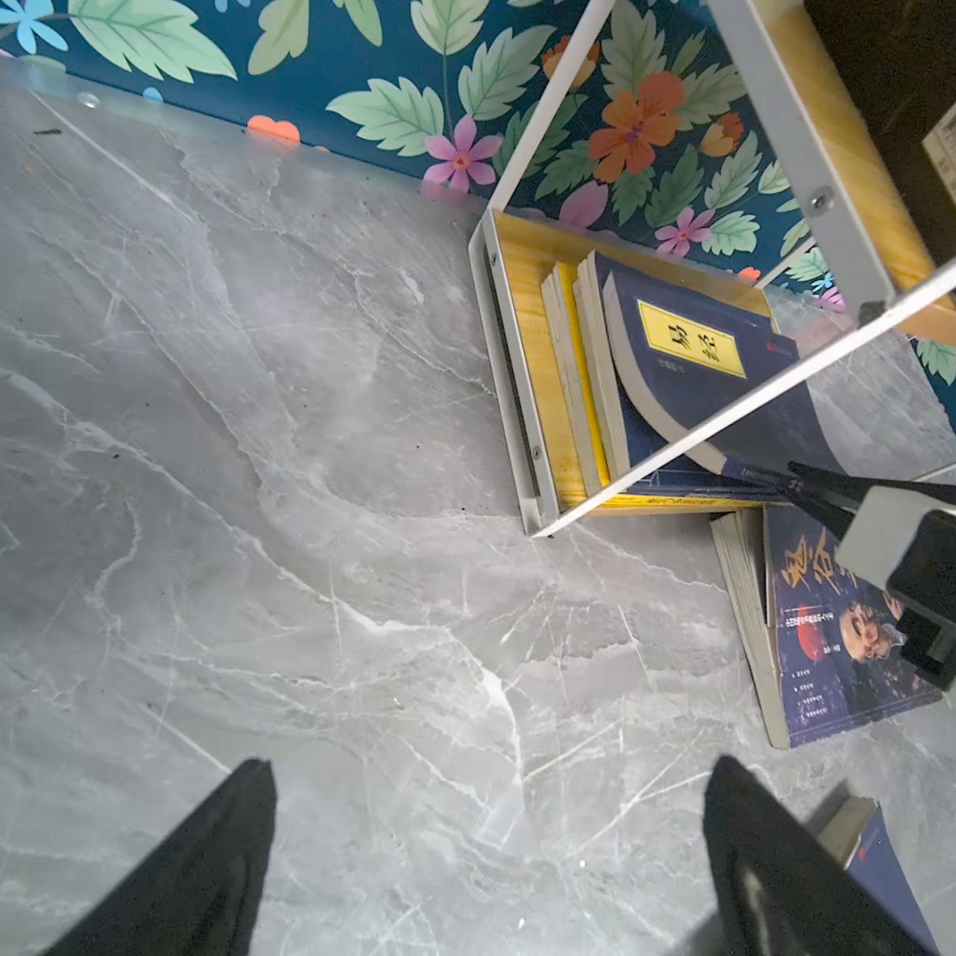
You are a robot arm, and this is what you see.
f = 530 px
<question>Which way does the navy book @ (693, 350) travel if it's shoved inward, toward the photo's middle, right or left?</question>
<answer>Left.</answer>
<question>Of the two sideways gaps around the navy book @ (693, 350), is the gap to the left border the larger one?</question>
<answer>Yes.</answer>
